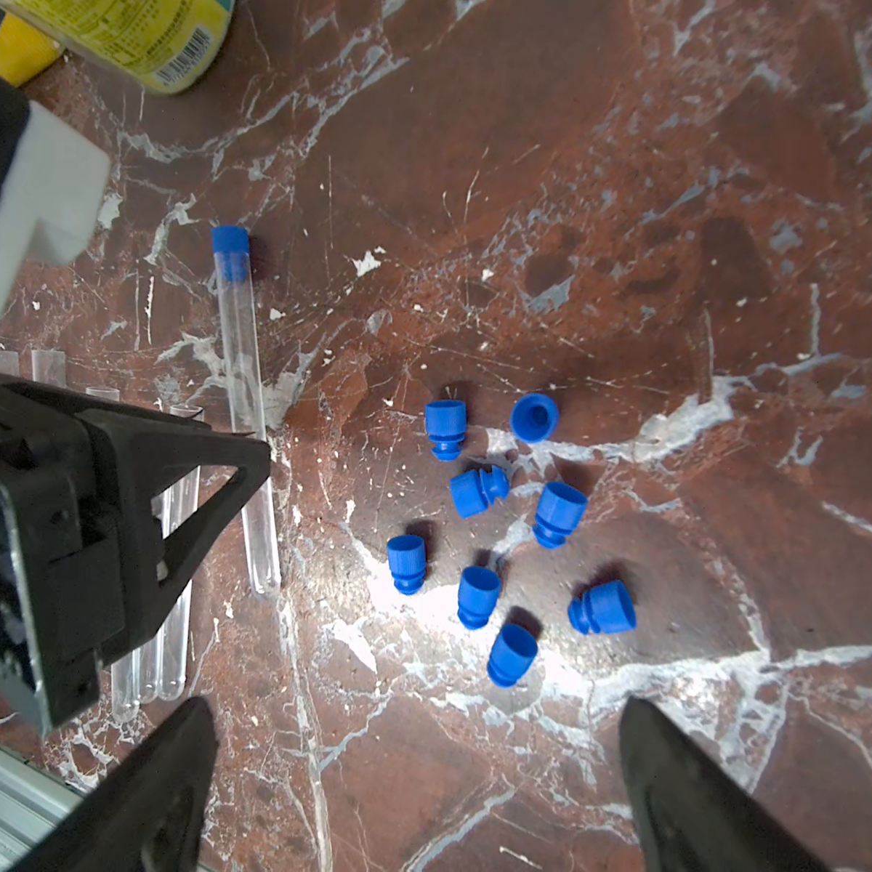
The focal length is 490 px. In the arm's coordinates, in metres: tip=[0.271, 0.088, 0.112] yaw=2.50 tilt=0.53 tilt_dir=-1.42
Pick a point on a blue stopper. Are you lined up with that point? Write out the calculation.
Blue stopper: pixel (600, 612)
Spot straight below the gripper: (520, 551)
Error right in the picture ≈ 0.030 m
Error up in the picture ≈ -0.012 m
Picture right, in the arm's axes = (cos(yaw), sin(yaw)) = (cos(2.50), sin(2.50)) = (-0.801, 0.598)
Picture up, in the arm's axes = (-sin(yaw), cos(yaw)) = (-0.598, -0.801)
Move = error right * picture right + error up * picture up = 0.030 * (-0.801, 0.598) + (-0.012) * (-0.598, -0.801) = (-0.017, 0.028) m
Goal = tip + move = (0.271, 0.088) + (-0.017, 0.028) = (0.254, 0.116) m
Distance to move = sqrt((-0.017)^2 + 0.028^2) = 0.033 m
Lined up (within 0.02 m)? 0.033 >= 0.02, so no
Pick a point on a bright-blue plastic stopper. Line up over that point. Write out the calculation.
Bright-blue plastic stopper: pixel (484, 485)
Spot straight below the gripper: (520, 551)
Error right in the picture ≈ -0.012 m
Error up in the picture ≈ 0.026 m
Picture right, in the arm's axes = (cos(yaw), sin(yaw)) = (cos(2.50), sin(2.50)) = (-0.801, 0.598)
Picture up, in the arm's axes = (-sin(yaw), cos(yaw)) = (-0.598, -0.801)
Move = error right * picture right + error up * picture up = -0.012 * (-0.801, 0.598) + 0.026 * (-0.598, -0.801) = (-0.006, -0.028) m
Goal = tip + move = (0.271, 0.088) + (-0.006, -0.028) = (0.265, 0.060) m
Distance to move = sqrt((-0.006)^2 + (-0.028)^2) = 0.029 m
Lined up before the move (within 0.02 m)? 0.029 >= 0.02, so no
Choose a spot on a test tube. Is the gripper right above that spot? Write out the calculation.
Test tube: pixel (232, 240)
Spot straight below the gripper: (520, 551)
Error right in the picture ≈ -0.126 m
Error up in the picture ≈ 0.119 m
Picture right, in the arm's axes = (cos(yaw), sin(yaw)) = (cos(2.50), sin(2.50)) = (-0.801, 0.598)
Picture up, in the arm's axes = (-sin(yaw), cos(yaw)) = (-0.598, -0.801)
Move = error right * picture right + error up * picture up = -0.126 * (-0.801, 0.598) + 0.119 * (-0.598, -0.801) = (0.030, -0.171) m
Goal = tip + move = (0.271, 0.088) + (0.030, -0.171) = (0.301, -0.083) m
Distance to move = sqrt(0.030^2 + (-0.171)^2) = 0.174 m
Lined up (within 0.02 m)? 0.174 >= 0.02, so no
